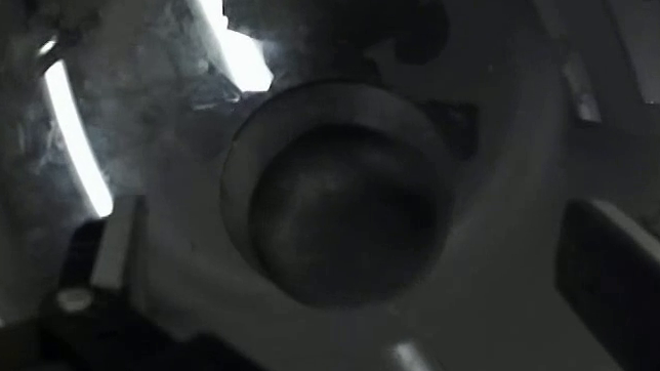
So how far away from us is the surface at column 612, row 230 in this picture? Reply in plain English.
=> From the lens, the surface at column 612, row 230 is about 154 millimeters away.
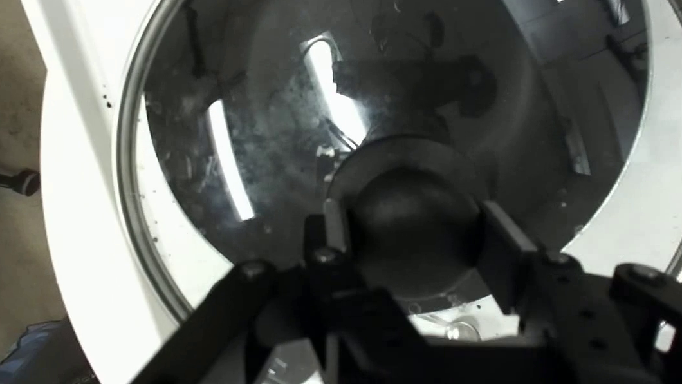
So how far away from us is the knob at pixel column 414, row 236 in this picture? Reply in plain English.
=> From the lens, the knob at pixel column 414, row 236 is about 159 millimeters away.
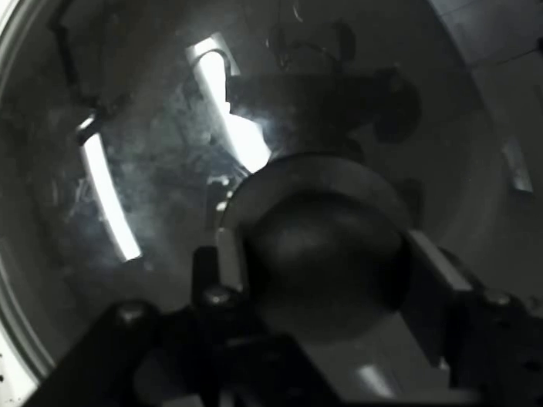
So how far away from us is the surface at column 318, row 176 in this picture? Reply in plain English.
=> From the lens, the surface at column 318, row 176 is about 175 millimeters away.
